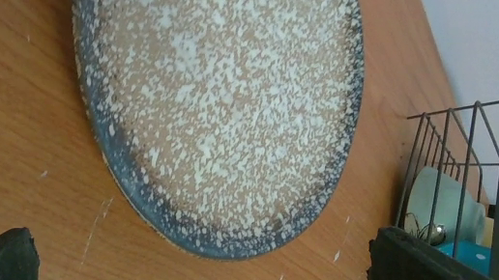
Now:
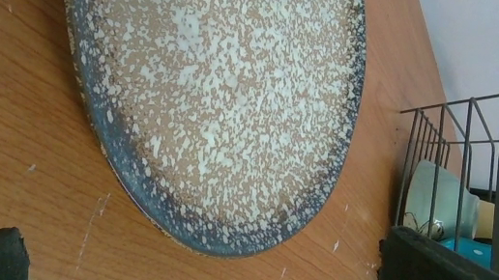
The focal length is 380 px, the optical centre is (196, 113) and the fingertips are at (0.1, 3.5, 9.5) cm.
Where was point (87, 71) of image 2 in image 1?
[92, 92]
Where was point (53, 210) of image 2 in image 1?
[62, 211]
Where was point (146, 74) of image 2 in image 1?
[146, 93]
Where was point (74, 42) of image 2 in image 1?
[81, 68]
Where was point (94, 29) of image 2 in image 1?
[99, 55]
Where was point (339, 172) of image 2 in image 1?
[336, 184]
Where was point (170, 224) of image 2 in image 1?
[165, 227]
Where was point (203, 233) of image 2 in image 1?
[197, 236]
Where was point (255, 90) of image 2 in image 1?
[251, 106]
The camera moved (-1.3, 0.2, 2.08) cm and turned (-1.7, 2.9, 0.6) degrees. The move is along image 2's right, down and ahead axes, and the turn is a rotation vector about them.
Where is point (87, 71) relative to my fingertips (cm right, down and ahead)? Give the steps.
Match in image 1: (92, 92)
Lens distortion: small
With the camera's turn undone = (92, 92) rotated by (1.7, -2.9, -0.6) degrees = (70, 81)
Shift in x = 70 - 87 = -17 px
Pixels from centre = 70 - 196 = -126 px
Depth = (focal length * move right - pixels from centre * move ahead) / shift = (380 * (-1.3) - (-126) * 2.08) / (-17) = (-494 - (-262.08)) / (-17) = -231.92 / (-17) = 13.6 cm
Right of the camera = (x - centre x) * depth / focal length = (87 - 196) * 13.6 / 380 = -3.9 cm
Down from the camera = (y - centre y) * depth / focal length = (71 - 113) * 13.6 / 380 = -1.5 cm
From the fingertips = (right, down, depth) - fingertips = (-3.9, -1.5, 13.6) - (0.1, 3.5, 9.5) = (-4.0, -5.0, 4.1) cm
Would the fingertips close on that exact spot? no
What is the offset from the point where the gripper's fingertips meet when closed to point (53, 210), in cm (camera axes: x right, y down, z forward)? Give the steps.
Match in image 1: (62, 211)
Lens distortion: small
With the camera's turn undone = (62, 211) rotated by (1.7, -2.9, -0.6) degrees = (42, 202)
Shift in x = 42 - 53 = -11 px
Pixels from centre = 42 - 196 = -154 px
Depth = (focal length * move right - pixels from centre * move ahead) / shift = (380 * (-1.3) - (-154) * 2.08) / (-11) = (-494 - (-320.32)) / (-11) = -173.68 / (-11) = 15.8 cm
Right of the camera = (x - centre x) * depth / focal length = (53 - 196) * 15.8 / 380 = -5.9 cm
Down from the camera = (y - centre y) * depth / focal length = (210 - 113) * 15.8 / 380 = 4.0 cm
From the fingertips = (right, down, depth) - fingertips = (-5.9, 4.0, 15.8) - (0.1, 3.5, 9.5) = (-6.0, 0.5, 6.3) cm
Would the fingertips close on that exact spot? no
